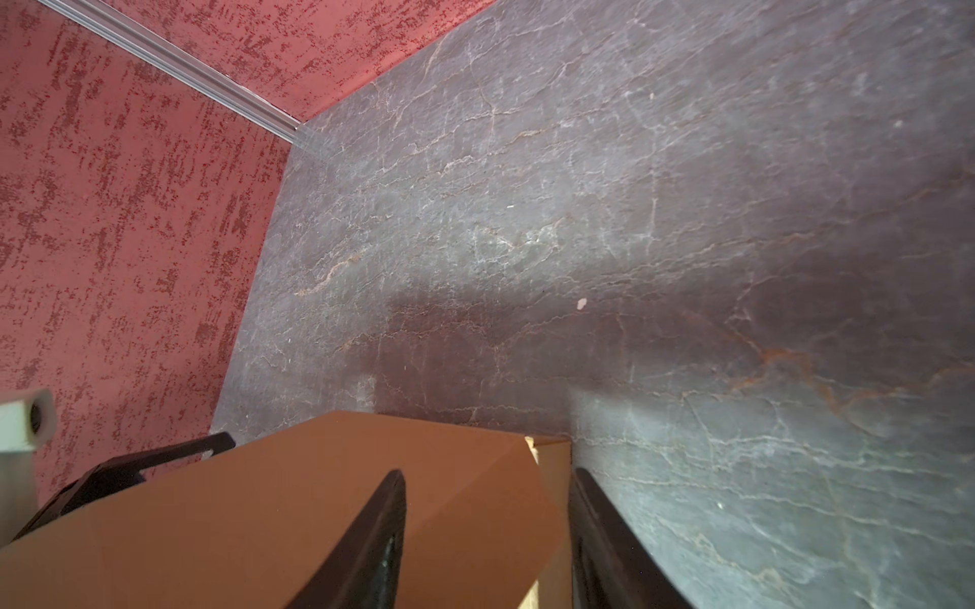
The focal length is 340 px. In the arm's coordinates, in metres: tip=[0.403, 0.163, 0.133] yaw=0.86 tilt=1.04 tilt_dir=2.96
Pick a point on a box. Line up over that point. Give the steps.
Box: at (218, 536)
Where the gripper would land: (625, 464)
Error right in the picture ≈ -0.098 m
Error up in the picture ≈ -0.017 m
Picture right, in the arm's axes = (cos(yaw), sin(yaw)) = (cos(0.86), sin(0.86)) = (0.652, 0.758)
Picture up, in the arm's axes = (-sin(yaw), cos(yaw)) = (-0.758, 0.652)
Move = error right · picture right + error up · picture up = -0.098 · (0.652, 0.758) + (-0.017) · (-0.758, 0.652) = (-0.051, -0.085) m
Target = tip + move = (0.403, 0.163) + (-0.051, -0.085) = (0.352, 0.078) m
Length of the move = √((-0.051)² + (-0.085)²) = 0.099 m
Lined up before the move (within 0.02 m)? 0.099 ≥ 0.02, so no
